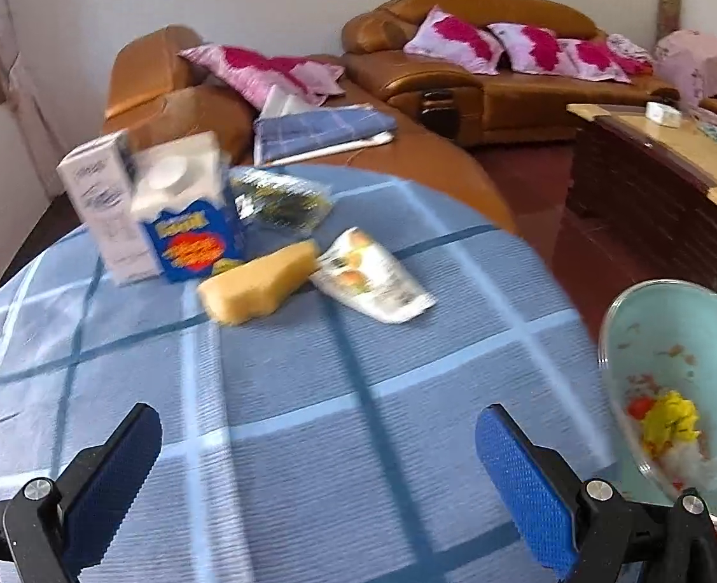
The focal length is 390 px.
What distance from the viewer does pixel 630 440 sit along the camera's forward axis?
0.179 m

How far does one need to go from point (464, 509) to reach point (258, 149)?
1016 mm

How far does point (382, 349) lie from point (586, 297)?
43.45 inches

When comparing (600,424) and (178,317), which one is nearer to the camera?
(600,424)

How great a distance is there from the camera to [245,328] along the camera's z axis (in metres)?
0.260

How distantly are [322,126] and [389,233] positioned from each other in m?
0.833

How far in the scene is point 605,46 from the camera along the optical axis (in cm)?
195.8

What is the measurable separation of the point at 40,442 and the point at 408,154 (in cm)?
93.8

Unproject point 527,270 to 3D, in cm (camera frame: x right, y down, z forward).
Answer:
(12.4, -1.6, 26.9)

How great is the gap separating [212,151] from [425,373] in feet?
0.716

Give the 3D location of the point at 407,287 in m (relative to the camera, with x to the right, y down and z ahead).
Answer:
(0.033, -0.003, 0.263)

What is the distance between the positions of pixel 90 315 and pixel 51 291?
0.289ft

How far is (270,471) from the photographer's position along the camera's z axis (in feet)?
0.600

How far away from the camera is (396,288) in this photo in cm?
26.0

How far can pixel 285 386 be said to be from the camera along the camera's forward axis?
0.224 metres

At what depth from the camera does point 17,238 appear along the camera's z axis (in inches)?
56.89

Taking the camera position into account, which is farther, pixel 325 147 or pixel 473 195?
pixel 325 147

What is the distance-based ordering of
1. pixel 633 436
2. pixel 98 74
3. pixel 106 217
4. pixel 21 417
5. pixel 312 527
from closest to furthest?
pixel 312 527 < pixel 633 436 < pixel 21 417 < pixel 106 217 < pixel 98 74

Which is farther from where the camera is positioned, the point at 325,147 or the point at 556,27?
the point at 556,27

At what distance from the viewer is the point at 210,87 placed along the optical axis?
1.072 meters

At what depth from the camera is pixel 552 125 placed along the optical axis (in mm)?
1768

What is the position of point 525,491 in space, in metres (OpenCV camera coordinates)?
(0.041, 0.046, 0.078)

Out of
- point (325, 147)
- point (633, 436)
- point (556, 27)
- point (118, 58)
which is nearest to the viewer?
point (633, 436)
